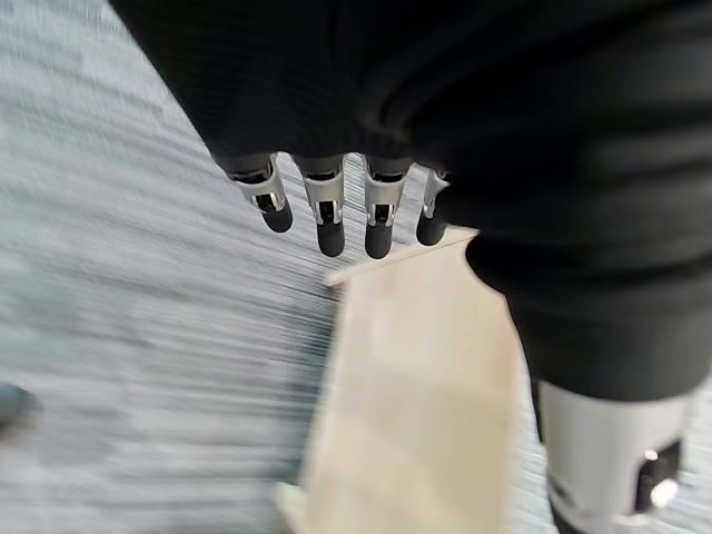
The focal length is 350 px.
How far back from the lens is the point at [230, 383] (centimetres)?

53.3 centimetres

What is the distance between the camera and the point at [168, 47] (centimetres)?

6.3 centimetres

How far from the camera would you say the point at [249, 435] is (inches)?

21.6 inches

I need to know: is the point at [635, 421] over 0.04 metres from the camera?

yes

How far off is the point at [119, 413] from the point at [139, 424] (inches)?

1.2 inches

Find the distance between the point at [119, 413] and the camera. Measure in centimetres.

45.9 centimetres

